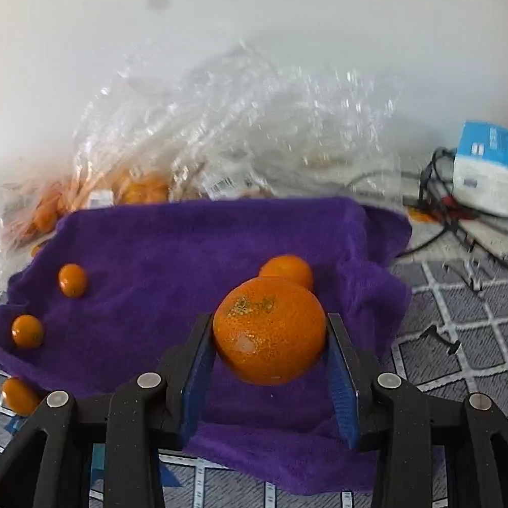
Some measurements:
Would turning the camera to the left make the towel seen at (x=160, y=265) drift toward the edge of the frame?
Answer:
no
If a pan meant to centre the white-blue box seen at (x=489, y=178) went the wrong way, which edge of the view would the white-blue box seen at (x=489, y=178) drift toward, right or left?
Answer:
right
To shove the towel seen at (x=160, y=265) toward the middle of the image, which side of it do you press on, left or right?
Answer:
left
